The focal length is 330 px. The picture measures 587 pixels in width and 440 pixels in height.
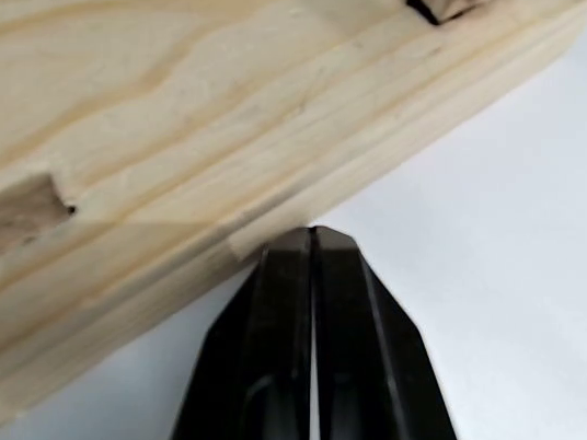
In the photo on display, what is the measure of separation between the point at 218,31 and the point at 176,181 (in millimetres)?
54

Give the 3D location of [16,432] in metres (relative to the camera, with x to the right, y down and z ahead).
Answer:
(-0.070, 0.054, 0.084)

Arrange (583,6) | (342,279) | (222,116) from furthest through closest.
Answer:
(583,6)
(222,116)
(342,279)

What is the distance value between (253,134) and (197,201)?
2.4 centimetres

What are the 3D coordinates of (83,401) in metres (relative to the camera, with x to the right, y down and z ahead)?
(-0.055, 0.047, 0.087)

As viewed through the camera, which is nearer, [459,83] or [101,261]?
[101,261]

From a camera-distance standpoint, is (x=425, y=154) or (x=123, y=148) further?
(x=425, y=154)

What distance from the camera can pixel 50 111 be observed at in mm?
88

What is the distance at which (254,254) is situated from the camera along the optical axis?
0.322 feet

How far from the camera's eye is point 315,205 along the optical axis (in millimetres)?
101

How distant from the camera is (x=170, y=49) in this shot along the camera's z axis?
3.95 inches

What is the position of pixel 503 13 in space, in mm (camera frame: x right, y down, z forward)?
(72, -71, 113)

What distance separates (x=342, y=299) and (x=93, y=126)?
0.076 m

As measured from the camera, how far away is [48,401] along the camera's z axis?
3.44 inches

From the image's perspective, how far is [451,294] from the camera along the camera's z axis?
0.340 feet

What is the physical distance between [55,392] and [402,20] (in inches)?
5.91

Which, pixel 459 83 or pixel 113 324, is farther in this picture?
pixel 459 83

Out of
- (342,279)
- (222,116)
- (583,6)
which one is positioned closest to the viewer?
(342,279)

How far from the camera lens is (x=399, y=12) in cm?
11.1

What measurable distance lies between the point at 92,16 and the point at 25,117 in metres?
0.040

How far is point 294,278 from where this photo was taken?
0.222 ft

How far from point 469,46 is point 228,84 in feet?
0.255

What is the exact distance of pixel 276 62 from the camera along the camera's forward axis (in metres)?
0.100
